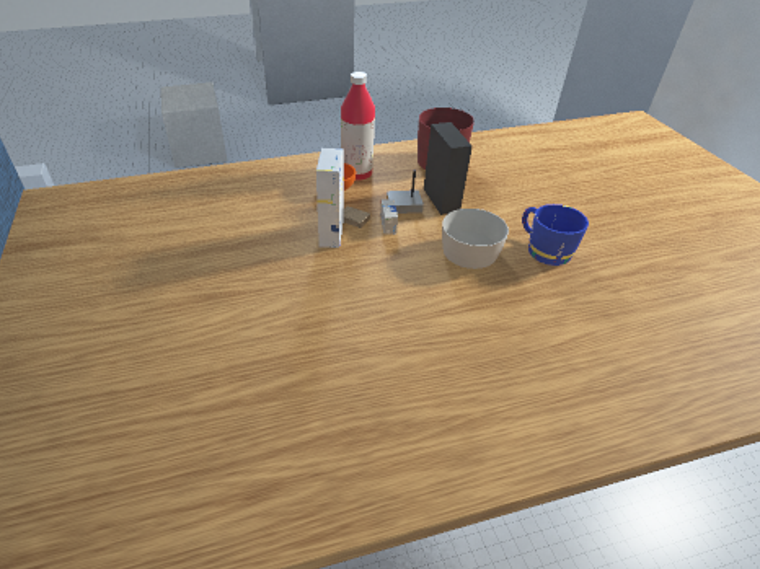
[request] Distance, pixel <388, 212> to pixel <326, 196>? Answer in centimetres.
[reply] roughly 14.5 centimetres
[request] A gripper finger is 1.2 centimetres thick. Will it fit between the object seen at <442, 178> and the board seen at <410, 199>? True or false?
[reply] true
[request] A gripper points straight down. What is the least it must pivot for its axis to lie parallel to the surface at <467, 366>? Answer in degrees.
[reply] roughly 90°
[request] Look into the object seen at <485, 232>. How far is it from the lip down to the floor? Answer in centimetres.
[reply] roughly 4.7 centimetres
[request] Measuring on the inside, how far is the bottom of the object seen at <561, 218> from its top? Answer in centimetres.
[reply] roughly 7.1 centimetres
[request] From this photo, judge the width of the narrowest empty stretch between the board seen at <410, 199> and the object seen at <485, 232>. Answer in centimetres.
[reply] roughly 9.1 centimetres
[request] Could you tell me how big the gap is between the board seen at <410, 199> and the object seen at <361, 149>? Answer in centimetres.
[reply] roughly 8.8 centimetres
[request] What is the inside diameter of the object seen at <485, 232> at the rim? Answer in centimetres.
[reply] roughly 11.0 centimetres
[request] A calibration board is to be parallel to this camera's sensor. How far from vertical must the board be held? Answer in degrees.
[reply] roughly 42°
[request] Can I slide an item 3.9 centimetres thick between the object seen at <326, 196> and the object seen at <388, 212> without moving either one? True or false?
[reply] true
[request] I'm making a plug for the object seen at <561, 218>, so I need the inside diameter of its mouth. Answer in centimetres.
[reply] roughly 8.2 centimetres
